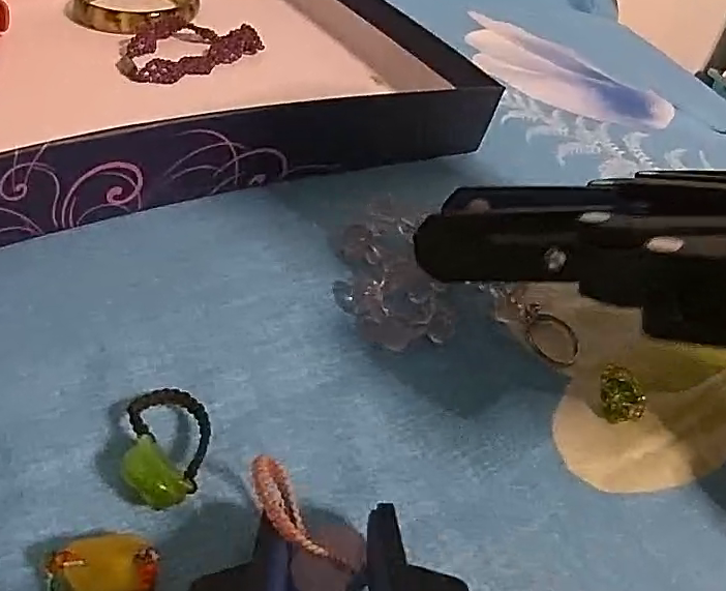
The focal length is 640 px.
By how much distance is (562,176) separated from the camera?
268mm

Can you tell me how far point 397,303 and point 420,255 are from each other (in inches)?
0.77

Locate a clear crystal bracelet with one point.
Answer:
(392, 288)

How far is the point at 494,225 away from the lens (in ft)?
0.510

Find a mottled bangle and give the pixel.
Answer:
[139,3]

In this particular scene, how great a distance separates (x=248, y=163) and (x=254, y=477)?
0.102 m

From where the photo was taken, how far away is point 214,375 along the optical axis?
0.479ft

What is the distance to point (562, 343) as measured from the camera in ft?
0.623

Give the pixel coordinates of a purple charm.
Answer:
(294, 515)

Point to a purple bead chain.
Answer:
[190,50]

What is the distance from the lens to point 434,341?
175 mm

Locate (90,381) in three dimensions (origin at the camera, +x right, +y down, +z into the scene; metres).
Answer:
(-0.062, 0.019, 0.135)

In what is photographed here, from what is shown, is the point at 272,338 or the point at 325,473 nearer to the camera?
the point at 325,473

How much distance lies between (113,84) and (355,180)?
4.00 inches

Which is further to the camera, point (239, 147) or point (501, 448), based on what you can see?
point (239, 147)

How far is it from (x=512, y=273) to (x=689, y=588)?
9.6 centimetres

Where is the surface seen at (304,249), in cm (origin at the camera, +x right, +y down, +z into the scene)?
(-1.7, -1.3, 18.6)

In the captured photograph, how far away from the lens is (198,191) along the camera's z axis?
0.616 ft

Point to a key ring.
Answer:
(552,340)

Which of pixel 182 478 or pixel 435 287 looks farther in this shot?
pixel 435 287

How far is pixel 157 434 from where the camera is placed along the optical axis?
13.1cm

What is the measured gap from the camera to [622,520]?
14.9cm

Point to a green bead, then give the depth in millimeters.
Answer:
(159, 459), 119 millimeters
